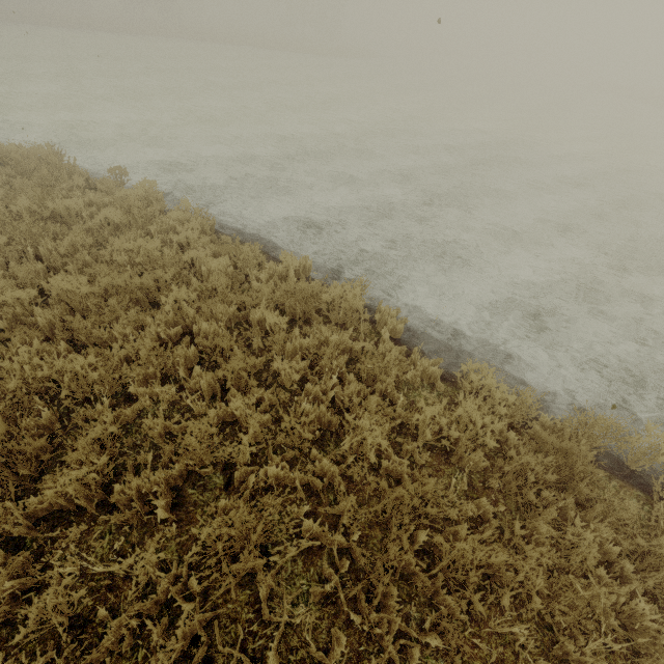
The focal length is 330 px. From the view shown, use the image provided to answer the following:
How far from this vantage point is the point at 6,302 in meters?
4.78

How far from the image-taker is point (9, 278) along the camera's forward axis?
520cm

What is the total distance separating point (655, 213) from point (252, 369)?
14626mm

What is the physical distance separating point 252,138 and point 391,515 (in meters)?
13.9

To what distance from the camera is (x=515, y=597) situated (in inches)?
118

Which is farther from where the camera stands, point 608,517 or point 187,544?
point 608,517

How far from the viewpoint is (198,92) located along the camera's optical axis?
1923 cm

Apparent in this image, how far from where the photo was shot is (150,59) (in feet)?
85.0

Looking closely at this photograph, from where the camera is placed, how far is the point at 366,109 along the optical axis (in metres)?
19.8

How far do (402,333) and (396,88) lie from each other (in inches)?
1246

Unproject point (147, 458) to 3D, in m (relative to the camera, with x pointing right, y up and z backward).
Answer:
(-1.84, -1.26, -3.32)

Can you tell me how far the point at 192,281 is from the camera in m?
5.37

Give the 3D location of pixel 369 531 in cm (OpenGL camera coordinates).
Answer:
(37, -196, -325)

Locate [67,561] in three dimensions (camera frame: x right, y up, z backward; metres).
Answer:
(-2.26, -1.97, -2.84)

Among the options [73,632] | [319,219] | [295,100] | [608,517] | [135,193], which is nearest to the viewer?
[73,632]

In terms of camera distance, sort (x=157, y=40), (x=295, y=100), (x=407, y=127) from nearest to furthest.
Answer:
(x=407, y=127)
(x=295, y=100)
(x=157, y=40)

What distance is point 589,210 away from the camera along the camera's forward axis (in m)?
10.9

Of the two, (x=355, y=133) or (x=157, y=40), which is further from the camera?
(x=157, y=40)

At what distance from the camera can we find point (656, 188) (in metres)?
13.5

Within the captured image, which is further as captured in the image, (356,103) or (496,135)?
(356,103)
